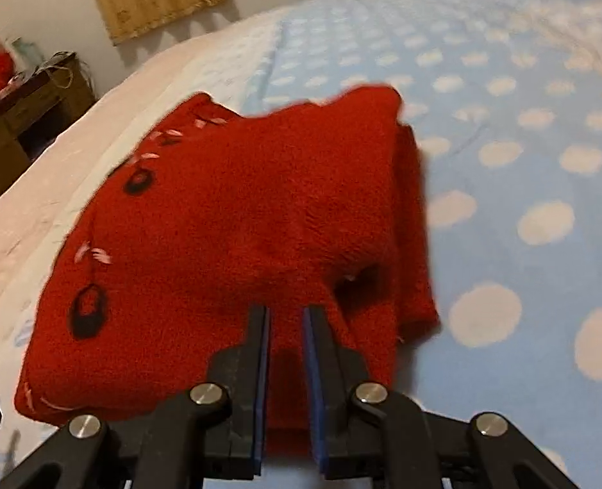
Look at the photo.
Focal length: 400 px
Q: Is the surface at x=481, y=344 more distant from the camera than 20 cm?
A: no
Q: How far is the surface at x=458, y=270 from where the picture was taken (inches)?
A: approximately 6.7 in
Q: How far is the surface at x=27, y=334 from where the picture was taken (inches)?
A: approximately 9.9 in
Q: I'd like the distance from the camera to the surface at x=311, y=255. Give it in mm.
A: approximately 139 mm
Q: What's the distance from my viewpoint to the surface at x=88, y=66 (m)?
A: approximately 2.047 m
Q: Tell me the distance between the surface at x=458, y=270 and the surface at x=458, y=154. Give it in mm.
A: approximately 104 mm
